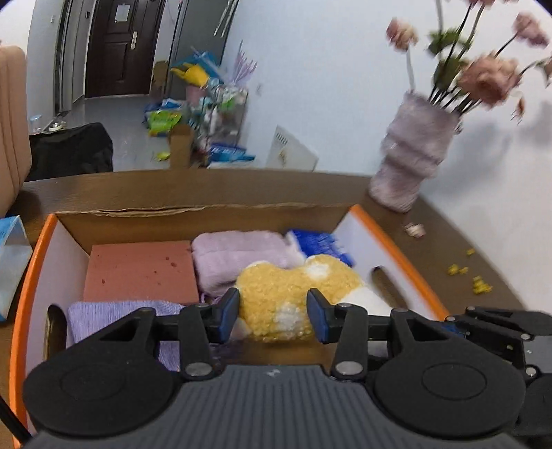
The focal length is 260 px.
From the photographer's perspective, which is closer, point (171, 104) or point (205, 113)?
point (205, 113)

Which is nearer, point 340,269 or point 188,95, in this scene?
point 340,269

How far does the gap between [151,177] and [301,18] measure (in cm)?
131.3

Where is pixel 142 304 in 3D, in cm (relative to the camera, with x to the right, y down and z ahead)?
(-9.7, 5.4, 16.5)

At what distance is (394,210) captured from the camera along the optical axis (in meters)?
0.499

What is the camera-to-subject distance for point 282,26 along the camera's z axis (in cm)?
122.1

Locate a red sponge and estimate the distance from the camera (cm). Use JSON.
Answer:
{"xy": [138, 273], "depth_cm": 19.5}

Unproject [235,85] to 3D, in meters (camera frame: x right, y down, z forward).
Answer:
(-0.331, -1.204, 1.896)

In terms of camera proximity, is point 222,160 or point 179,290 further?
point 222,160

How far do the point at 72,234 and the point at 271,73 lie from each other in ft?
5.089

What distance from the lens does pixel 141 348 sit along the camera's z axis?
2.49 inches

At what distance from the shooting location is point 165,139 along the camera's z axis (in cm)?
222.9

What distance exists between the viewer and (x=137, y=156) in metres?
1.886

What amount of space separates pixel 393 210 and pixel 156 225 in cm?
45.3

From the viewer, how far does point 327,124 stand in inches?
39.81

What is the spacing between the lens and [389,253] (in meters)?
0.254

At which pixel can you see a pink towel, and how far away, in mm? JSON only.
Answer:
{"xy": [238, 256], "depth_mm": 236}

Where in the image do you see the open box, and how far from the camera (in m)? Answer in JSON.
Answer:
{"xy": [375, 253], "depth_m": 0.270}

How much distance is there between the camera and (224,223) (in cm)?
25.0

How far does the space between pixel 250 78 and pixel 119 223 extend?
5.956ft
